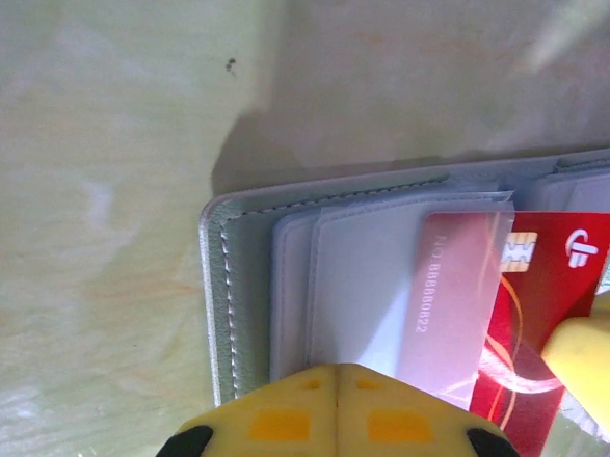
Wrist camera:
Is the gap between the fingertips and the red card near <551, 326> smaller than 1.7 inches?
Options: No | Yes
No
